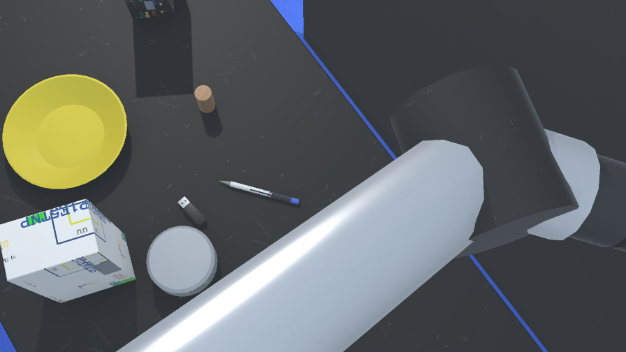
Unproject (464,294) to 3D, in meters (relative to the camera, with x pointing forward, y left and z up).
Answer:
(0.882, -0.193, -0.151)

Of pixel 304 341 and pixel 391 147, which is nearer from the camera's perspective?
pixel 304 341

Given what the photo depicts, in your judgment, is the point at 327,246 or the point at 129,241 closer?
the point at 327,246

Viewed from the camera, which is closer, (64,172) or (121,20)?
(64,172)

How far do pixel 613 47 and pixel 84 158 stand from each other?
695mm

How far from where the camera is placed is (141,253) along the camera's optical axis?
0.896 meters

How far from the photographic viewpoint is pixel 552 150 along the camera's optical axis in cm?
46.6

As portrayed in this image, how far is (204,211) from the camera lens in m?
0.914

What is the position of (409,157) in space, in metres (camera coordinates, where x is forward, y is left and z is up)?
(0.447, -0.062, 0.012)

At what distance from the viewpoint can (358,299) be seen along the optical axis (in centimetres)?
38.1

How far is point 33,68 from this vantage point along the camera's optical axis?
979 millimetres

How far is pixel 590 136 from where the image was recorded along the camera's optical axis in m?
1.006

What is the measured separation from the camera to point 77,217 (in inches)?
29.15

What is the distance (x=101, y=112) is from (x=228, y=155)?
0.608ft

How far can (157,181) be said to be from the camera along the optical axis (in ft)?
3.041

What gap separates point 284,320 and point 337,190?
1.877ft

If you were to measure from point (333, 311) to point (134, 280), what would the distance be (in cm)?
56.9
